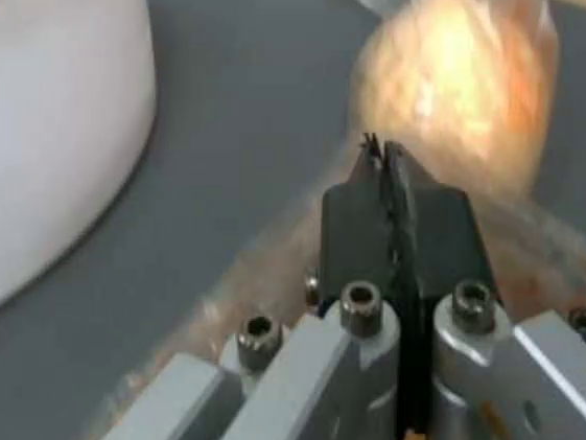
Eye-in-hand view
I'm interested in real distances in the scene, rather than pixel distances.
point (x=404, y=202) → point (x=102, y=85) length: 13.4 cm
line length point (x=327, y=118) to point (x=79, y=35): 11.0 cm
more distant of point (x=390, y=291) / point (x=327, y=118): point (x=327, y=118)
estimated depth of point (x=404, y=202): 11.3 cm
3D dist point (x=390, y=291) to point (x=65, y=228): 15.2 cm
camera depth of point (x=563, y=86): 23.0 cm
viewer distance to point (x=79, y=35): 17.9 cm
